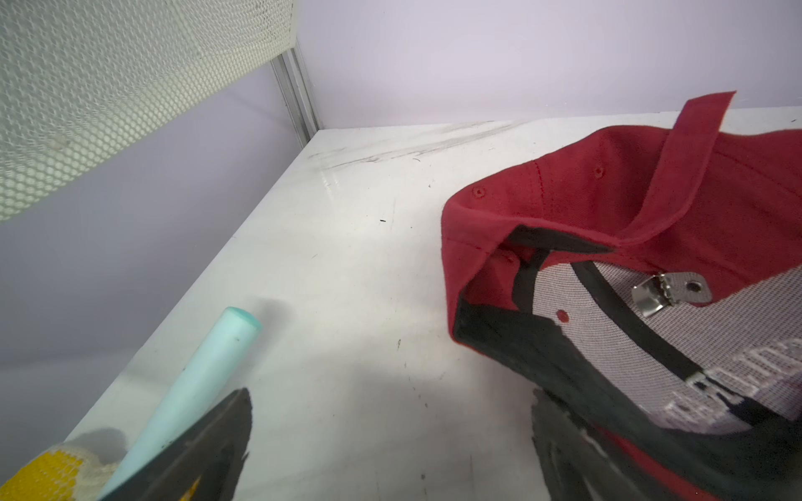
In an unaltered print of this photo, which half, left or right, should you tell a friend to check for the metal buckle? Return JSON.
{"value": "right"}
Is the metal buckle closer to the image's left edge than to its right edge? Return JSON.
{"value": "no"}
